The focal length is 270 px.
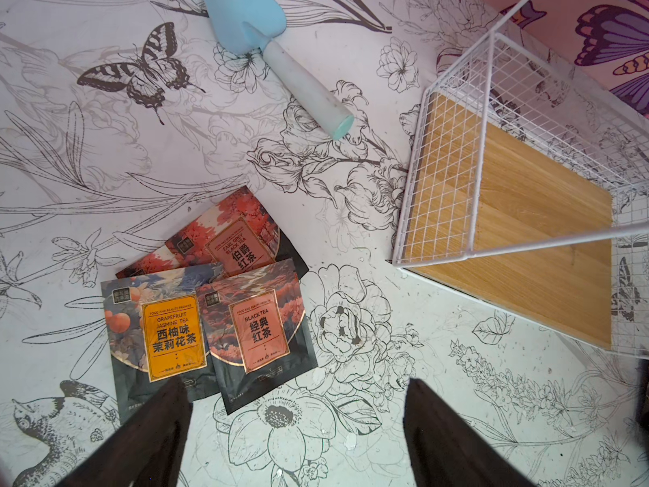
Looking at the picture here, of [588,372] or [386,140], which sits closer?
[386,140]

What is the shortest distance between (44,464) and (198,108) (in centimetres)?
25.7

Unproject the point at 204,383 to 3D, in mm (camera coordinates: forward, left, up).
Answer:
(193, 89, -96)

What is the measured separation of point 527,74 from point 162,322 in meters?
0.53

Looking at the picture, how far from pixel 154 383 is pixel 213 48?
0.865ft

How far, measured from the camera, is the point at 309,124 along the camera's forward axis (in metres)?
0.26

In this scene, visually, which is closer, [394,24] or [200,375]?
[200,375]

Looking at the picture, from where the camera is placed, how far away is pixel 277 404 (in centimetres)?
21.6

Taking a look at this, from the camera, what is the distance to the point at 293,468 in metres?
0.21

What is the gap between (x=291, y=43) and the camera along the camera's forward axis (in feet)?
0.88

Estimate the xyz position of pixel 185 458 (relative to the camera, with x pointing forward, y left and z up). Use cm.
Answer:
(18.7, 9.9, -14.3)

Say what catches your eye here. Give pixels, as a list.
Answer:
- shelf (519,235)

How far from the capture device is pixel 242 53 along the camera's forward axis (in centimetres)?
24.0

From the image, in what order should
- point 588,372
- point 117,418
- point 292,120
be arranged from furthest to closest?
point 588,372 > point 292,120 > point 117,418

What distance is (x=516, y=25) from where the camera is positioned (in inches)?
16.20

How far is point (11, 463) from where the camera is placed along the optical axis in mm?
150

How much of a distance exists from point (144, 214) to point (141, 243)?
0.070ft

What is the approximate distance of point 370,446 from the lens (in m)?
0.24
